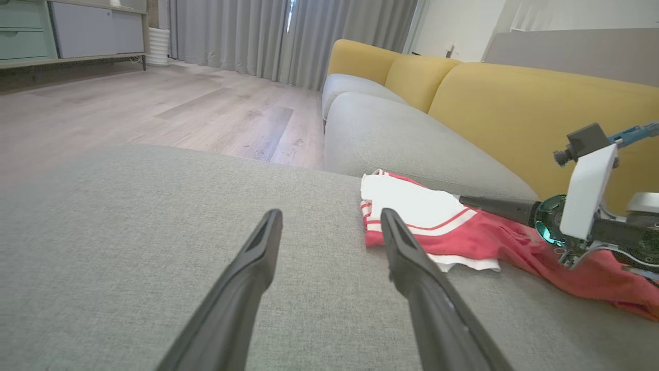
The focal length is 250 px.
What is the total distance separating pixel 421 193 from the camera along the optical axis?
334mm

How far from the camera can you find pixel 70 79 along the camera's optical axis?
5.461 feet

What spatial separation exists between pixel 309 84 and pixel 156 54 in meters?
1.77

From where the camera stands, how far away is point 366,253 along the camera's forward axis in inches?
9.60

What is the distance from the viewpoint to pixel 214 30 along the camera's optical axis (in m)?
3.08

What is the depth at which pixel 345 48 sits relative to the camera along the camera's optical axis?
8.296 ft

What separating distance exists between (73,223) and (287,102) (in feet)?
7.94

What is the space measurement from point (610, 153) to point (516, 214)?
10.0cm

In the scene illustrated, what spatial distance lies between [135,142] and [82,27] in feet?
4.12

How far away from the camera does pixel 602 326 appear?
0.23 metres

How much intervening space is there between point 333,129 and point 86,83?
1.88m

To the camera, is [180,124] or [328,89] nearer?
[180,124]

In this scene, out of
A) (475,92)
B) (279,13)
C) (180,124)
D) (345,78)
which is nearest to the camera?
(475,92)

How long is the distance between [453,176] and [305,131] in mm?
1326

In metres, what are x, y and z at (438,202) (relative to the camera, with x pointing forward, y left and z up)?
(0.323, -0.140, -0.007)

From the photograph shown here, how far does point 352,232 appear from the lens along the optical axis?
0.27 meters

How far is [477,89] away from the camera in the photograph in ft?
3.73

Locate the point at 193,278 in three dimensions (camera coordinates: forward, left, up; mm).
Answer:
(185, 101, -61)

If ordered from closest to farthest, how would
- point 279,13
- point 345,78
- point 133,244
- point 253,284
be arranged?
1. point 253,284
2. point 133,244
3. point 345,78
4. point 279,13

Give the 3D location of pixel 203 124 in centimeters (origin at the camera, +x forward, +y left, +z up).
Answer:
(147.1, 74.6, 42.9)

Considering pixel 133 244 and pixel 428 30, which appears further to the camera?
pixel 428 30

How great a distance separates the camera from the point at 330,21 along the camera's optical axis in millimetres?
3094

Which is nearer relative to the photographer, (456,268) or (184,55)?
(456,268)
